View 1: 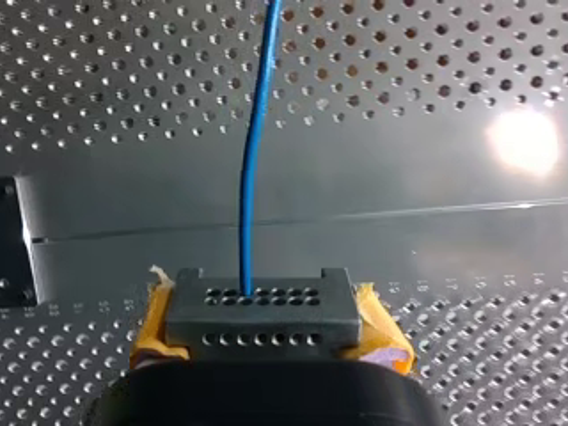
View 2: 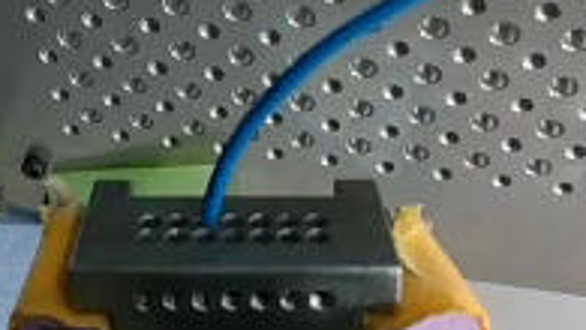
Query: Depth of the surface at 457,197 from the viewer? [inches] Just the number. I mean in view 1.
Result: 15.0
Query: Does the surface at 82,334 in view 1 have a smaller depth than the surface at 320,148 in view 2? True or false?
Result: false
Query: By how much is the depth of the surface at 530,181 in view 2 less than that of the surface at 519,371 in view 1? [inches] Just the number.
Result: 2.9
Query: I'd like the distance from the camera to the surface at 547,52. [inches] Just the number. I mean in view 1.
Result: 14.4
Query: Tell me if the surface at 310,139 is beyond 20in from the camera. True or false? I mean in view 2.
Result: false
